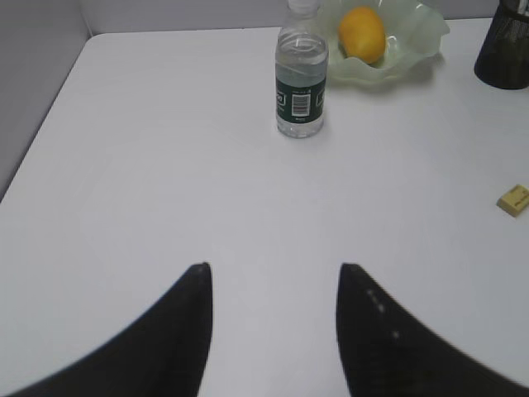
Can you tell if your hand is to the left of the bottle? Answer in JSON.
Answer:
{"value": true}
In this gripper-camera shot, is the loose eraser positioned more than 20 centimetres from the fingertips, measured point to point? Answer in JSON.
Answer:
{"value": true}
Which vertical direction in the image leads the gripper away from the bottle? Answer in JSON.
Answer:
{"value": "down"}
